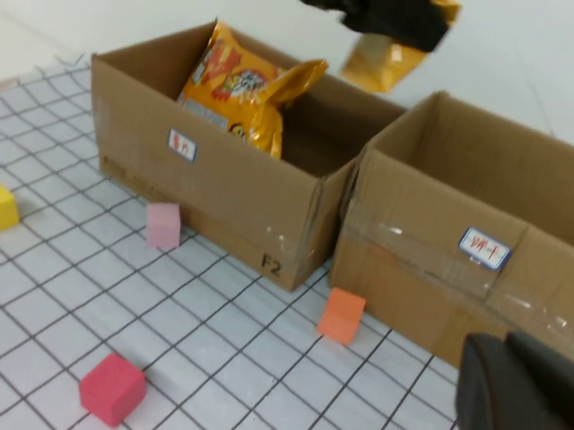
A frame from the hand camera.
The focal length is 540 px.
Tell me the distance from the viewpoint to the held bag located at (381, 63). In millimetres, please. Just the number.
388
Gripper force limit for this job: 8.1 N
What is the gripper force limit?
8.1 N
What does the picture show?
Two open cardboard boxes stand on a white grid-lined surface with several colored blocks, with an orange and yellow snack bag in one box and a dark gripper holding another blurry yellowish item above.
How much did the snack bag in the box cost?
Can't tell from the photo.
